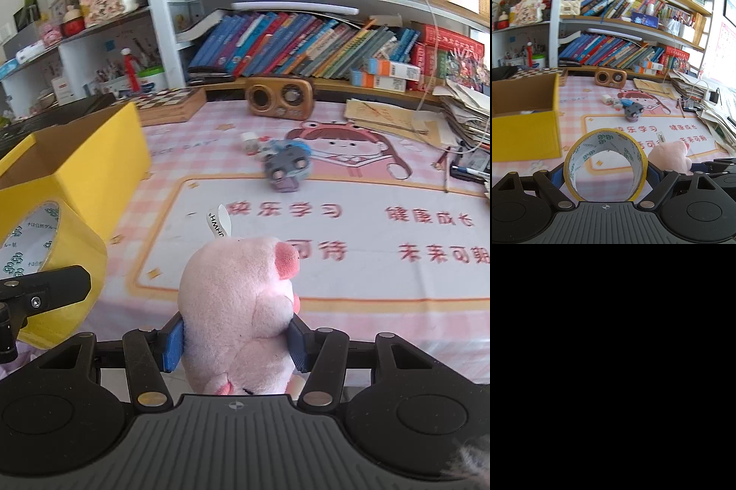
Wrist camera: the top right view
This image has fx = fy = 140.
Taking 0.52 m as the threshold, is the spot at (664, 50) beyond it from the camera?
yes
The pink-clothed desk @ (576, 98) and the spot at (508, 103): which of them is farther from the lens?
The pink-clothed desk @ (576, 98), I'd say.
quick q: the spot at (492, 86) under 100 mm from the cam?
no
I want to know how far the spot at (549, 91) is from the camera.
38.3 cm.
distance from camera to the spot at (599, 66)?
Looks like 58.2 cm.
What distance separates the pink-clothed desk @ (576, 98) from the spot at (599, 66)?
I get 18.8 cm.
